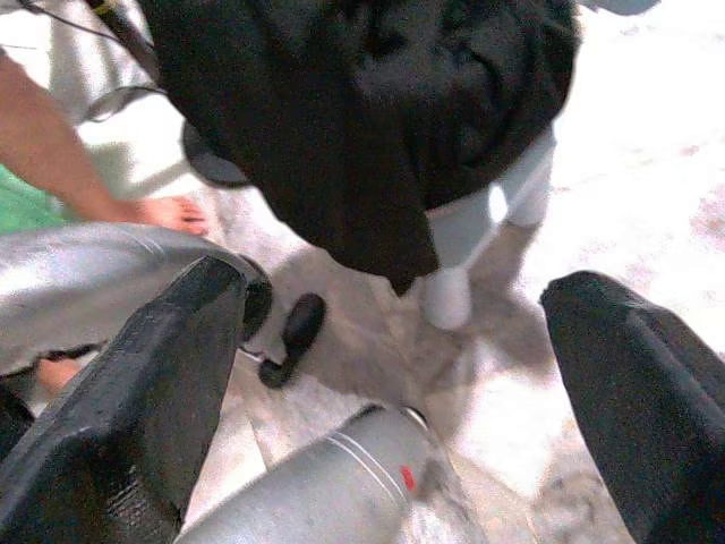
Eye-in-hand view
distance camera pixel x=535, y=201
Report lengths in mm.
approx. 722 millimeters
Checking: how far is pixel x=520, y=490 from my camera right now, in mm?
approx. 677 millimeters
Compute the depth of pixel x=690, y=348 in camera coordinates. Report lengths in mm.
approx. 67 millimeters
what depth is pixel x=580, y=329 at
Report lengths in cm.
approx. 8.6 centimeters
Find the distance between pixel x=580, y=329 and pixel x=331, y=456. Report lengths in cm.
approx. 19.8 centimeters
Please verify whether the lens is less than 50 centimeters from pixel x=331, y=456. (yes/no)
yes
